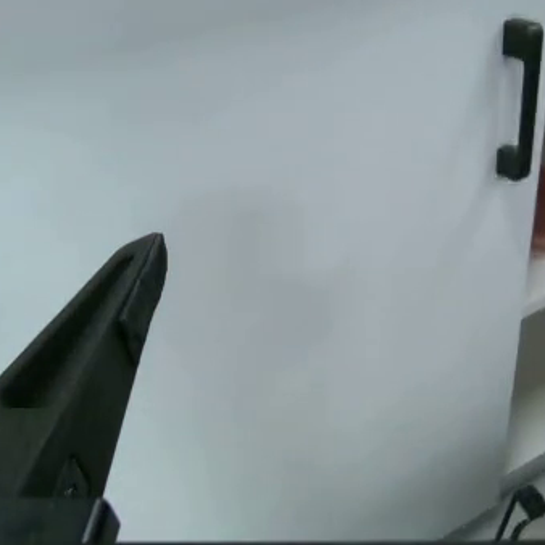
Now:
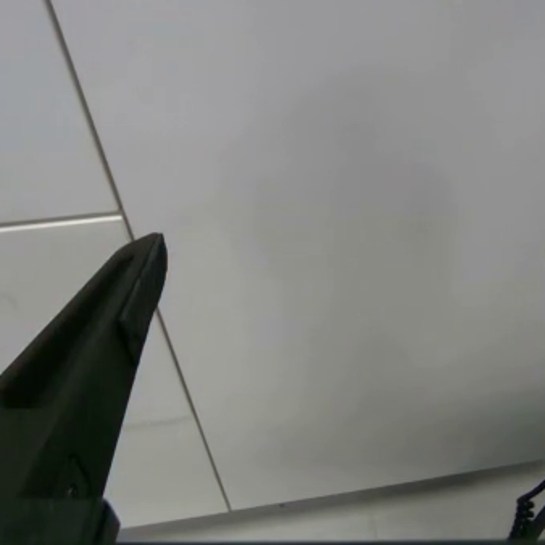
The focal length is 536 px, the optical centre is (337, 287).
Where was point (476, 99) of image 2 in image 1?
[302, 230]
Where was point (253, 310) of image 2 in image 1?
[159, 473]
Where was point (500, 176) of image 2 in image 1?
[348, 283]
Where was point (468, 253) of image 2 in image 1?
[346, 354]
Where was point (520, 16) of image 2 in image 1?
[313, 159]
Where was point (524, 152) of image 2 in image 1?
[361, 258]
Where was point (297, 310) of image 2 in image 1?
[203, 457]
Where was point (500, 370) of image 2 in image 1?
[417, 442]
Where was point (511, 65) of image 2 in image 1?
[321, 196]
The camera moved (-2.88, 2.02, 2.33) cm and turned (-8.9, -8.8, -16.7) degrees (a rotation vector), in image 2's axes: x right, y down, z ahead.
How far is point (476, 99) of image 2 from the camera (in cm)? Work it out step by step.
Same point in image 1: (302, 230)
Lens distortion: small
Corrected for the turn = (302, 230) rotated by (8.9, 8.8, 16.7) degrees = (415, 148)
Shift in x = 415 − 476 = -61 px
Pixels from centre = 415 − 337 = 78 px
Depth = (focal length × move right − pixels from centre × move ahead) ÷ shift = (536 × (-2.88) − 78 × 2.33) ÷ (-61) = (-1543.68 − 181.74) ÷ (-61) = -1725.42 ÷ (-61) = 28.3 cm
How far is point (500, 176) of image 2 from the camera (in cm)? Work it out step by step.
Same point in image 1: (348, 283)
Lens distortion: small
Corrected for the turn = (348, 283) rotated by (8.9, 8.8, 16.7) degrees = (444, 215)
Shift in x = 444 − 500 = -56 px
Pixels from centre = 444 − 337 = 107 px
Depth = (focal length × move right − pixels from centre × move ahead) ÷ shift = (536 × (-2.88) − 107 × 2.33) ÷ (-56) = (-1543.68 − 249.31) ÷ (-56) = -1792.99 ÷ (-56) = 32.0 cm
